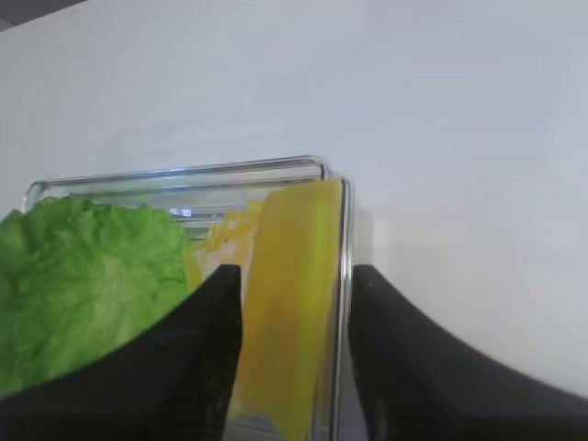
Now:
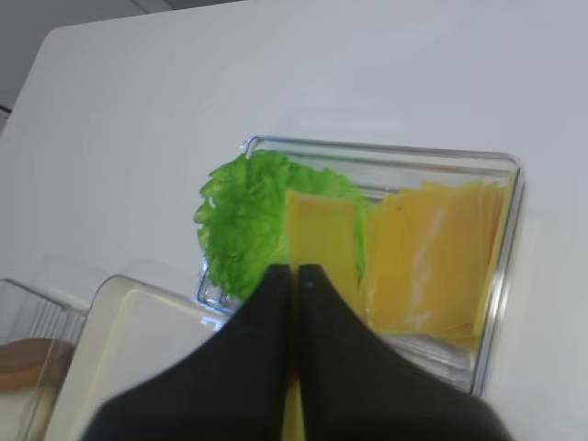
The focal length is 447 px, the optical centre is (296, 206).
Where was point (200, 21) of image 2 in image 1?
[9, 50]
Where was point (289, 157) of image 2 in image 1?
[94, 199]
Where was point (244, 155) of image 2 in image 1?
[19, 212]
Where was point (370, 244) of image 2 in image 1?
hidden
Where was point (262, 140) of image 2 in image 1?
[48, 185]
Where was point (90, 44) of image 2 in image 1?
out of view
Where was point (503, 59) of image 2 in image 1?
[327, 31]
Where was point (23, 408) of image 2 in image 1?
out of view
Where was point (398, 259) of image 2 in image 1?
hidden
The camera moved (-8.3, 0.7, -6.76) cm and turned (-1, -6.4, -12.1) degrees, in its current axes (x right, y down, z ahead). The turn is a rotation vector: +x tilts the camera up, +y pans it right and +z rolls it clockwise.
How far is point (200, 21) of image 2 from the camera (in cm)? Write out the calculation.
In image 1: (9, 50)
Lens distortion: small
Without the rotation = (9, 50) rotated by (1, 6.4, 12.1) degrees = (110, 2)
Parallax in x = 110 - 200 = -90 px
Pixels from centre = 110 - 296 = -186 px
Depth = (focal length · move right - pixels from centre · move ahead) / parallax = (447 · (-8.3) - (-186) · (-6.76)) / (-90) = (-3710.1 - 1257.36) / (-90) = -4967.46 / (-90) = 55.2 cm
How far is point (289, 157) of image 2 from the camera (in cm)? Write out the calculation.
In image 1: (94, 199)
Lens distortion: small
Without the rotation = (94, 199) rotated by (1, 6.4, 12.1) degrees = (157, 156)
Parallax in x = 157 - 289 = -132 px
Pixels from centre = 157 - 296 = -139 px
Depth = (focal length · move right - pixels from centre · move ahead) / parallax = (447 · (-8.3) - (-139) · (-6.76)) / (-132) = (-3710.1 - 939.64) / (-132) = -4649.74 / (-132) = 35.2 cm
